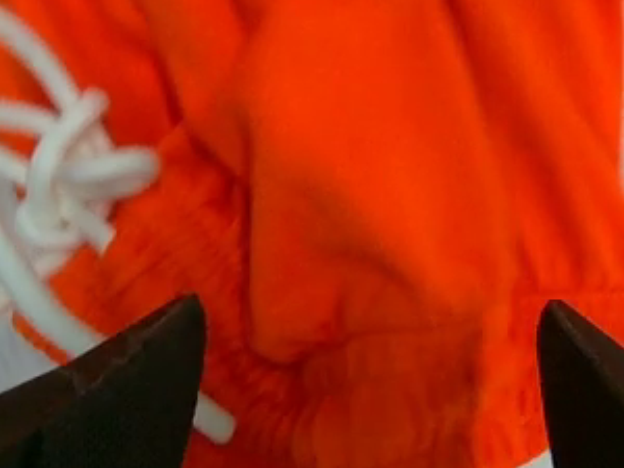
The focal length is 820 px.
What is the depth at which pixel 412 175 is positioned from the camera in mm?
192

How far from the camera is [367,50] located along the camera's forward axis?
19.7 centimetres

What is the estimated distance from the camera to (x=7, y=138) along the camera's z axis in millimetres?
207

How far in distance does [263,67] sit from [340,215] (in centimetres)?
3.9

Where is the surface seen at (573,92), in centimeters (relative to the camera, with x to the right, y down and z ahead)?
(8.2, -4.4, 24.8)

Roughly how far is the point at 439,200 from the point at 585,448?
0.09 m

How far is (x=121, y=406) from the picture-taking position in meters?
0.11

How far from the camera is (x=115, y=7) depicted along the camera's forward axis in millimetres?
217

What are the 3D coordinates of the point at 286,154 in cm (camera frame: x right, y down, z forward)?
(-0.5, -1.8, 18.5)

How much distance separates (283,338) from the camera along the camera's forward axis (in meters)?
0.19

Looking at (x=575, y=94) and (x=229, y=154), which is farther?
(x=575, y=94)

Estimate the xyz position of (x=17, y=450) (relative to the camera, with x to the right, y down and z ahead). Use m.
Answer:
(-0.029, 0.021, 0.084)

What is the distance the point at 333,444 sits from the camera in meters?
0.19

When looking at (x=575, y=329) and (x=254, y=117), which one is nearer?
(x=575, y=329)

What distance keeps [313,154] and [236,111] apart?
0.076 feet

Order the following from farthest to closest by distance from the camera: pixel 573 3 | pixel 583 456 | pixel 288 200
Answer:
pixel 573 3 → pixel 288 200 → pixel 583 456

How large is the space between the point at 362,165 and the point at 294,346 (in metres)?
0.05

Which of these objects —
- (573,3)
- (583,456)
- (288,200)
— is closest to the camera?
(583,456)

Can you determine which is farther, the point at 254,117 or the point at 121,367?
the point at 254,117

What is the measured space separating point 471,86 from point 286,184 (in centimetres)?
6.2

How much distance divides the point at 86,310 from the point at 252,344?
43mm

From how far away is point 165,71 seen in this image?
216mm

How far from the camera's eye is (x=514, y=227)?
237mm
